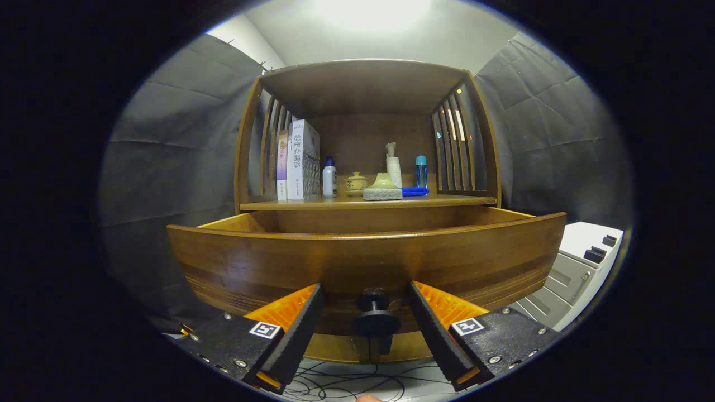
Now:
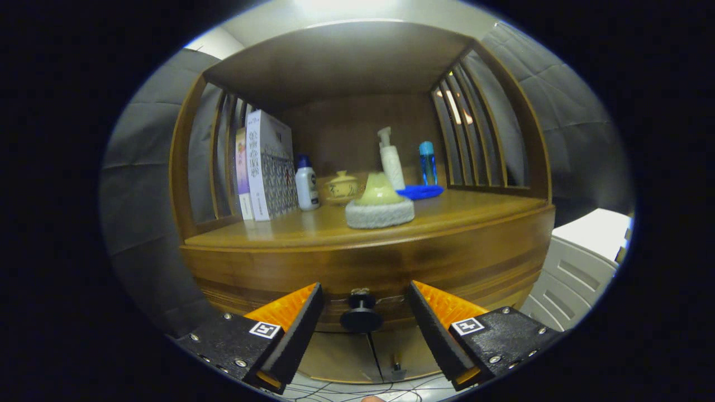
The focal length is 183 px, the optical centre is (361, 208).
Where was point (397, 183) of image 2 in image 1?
[397, 184]
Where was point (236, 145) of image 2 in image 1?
[279, 142]
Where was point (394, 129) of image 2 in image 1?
[398, 143]
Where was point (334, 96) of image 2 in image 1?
[355, 112]
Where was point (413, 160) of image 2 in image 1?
[410, 169]
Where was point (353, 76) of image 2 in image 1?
[372, 99]
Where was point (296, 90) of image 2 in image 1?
[327, 104]
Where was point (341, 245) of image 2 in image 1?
[361, 206]
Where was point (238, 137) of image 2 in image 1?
[280, 136]
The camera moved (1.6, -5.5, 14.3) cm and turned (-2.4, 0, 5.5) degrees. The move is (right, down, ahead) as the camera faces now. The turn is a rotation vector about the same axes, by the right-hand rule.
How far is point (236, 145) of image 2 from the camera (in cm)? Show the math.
Same point in image 1: (279, 142)
Lens distortion: too large to triangulate
Depth by eye ≈ 31.6 cm
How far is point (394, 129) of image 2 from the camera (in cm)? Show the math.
Same point in image 1: (398, 143)
Lens distortion: too large to triangulate
Depth by eye ≈ 47.5 cm
